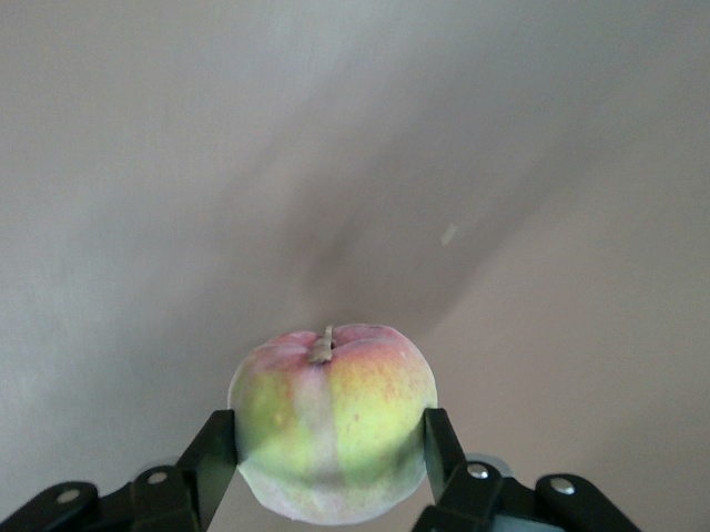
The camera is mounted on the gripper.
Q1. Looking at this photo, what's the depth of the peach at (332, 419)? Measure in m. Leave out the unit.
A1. 0.132

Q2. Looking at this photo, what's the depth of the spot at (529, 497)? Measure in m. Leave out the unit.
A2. 0.106

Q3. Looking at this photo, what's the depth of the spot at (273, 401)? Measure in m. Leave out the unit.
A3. 0.138

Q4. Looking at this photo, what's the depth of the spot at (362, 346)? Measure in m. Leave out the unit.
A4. 0.150

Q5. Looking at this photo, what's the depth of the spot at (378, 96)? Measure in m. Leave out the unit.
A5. 0.206

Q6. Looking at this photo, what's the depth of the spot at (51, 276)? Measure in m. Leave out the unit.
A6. 0.206

